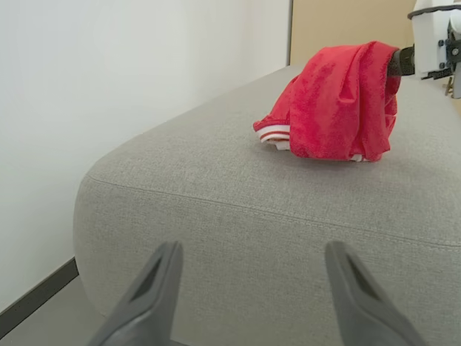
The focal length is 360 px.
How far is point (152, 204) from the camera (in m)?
0.418
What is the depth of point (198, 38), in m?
1.062
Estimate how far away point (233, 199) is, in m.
0.393
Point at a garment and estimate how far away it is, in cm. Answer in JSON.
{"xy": [331, 117], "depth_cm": 36.0}
